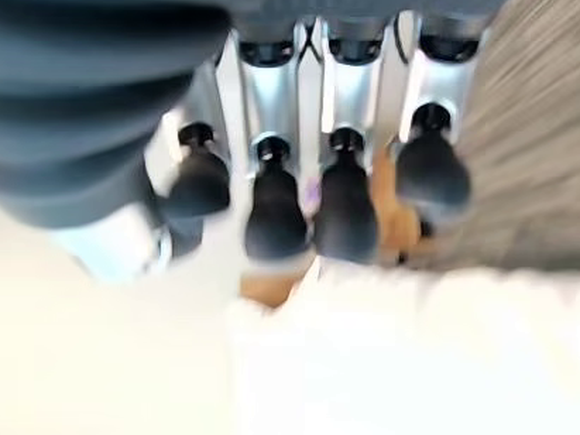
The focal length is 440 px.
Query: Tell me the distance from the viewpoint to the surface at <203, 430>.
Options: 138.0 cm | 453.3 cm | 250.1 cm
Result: 138.0 cm
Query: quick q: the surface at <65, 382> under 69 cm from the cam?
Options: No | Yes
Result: No
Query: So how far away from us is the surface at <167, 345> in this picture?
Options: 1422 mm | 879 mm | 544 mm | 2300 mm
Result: 1422 mm
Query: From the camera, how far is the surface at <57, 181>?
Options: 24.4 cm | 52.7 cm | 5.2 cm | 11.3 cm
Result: 11.3 cm
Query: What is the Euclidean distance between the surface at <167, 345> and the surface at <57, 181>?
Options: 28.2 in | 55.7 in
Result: 55.7 in
